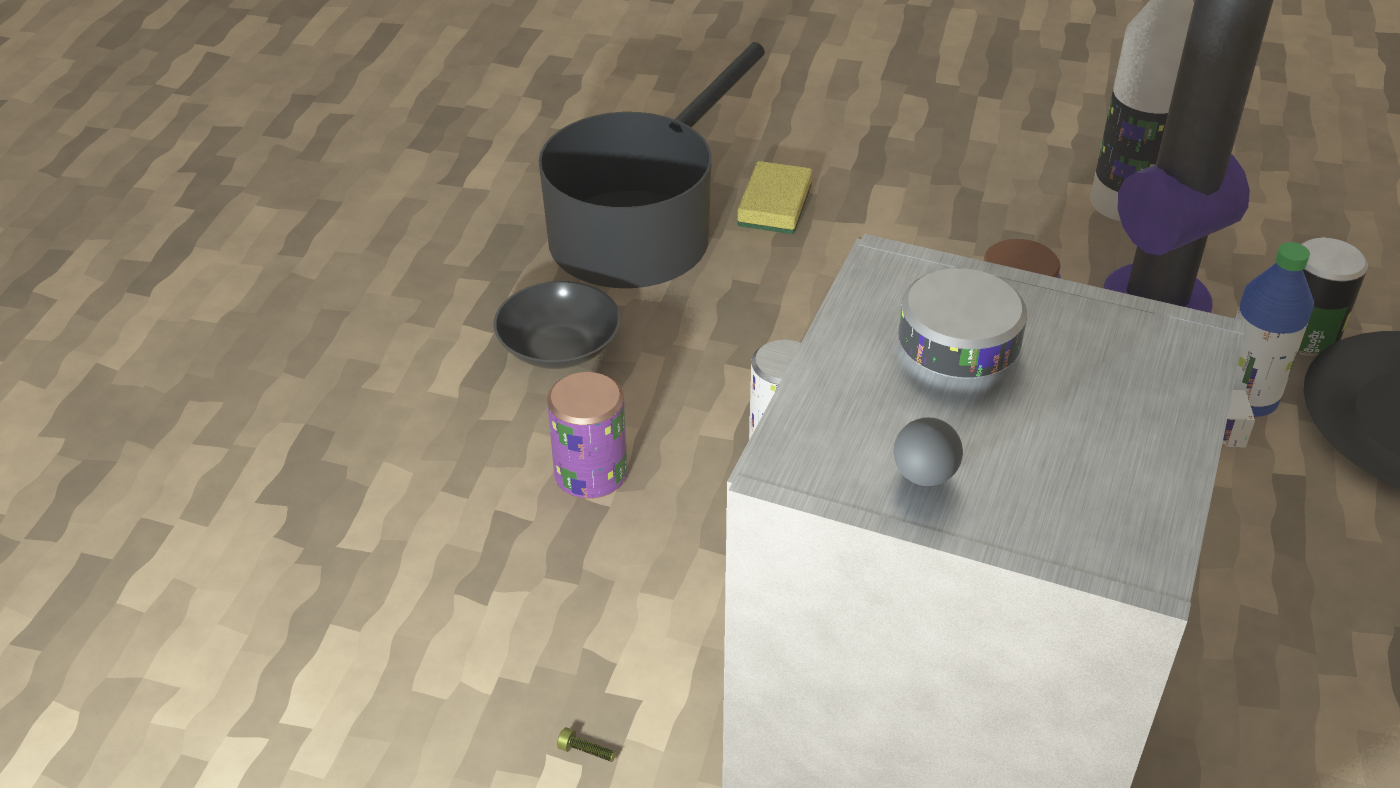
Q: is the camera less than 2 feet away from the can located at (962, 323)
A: no
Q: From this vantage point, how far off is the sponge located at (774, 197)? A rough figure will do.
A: Seen from the camera, the sponge located at (774, 197) lies at a depth of 6 feet.
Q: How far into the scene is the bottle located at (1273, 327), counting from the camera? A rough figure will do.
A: The distance between the lens and the bottle located at (1273, 327) is 5 feet.
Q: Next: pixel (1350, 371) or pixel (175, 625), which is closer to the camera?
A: Between pixel (175, 625) and pixel (1350, 371), the nearer to the camera turns out to be pixel (175, 625).
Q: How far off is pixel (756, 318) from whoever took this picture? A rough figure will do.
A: The estimated depth of pixel (756, 318) from the camera is 6 feet.
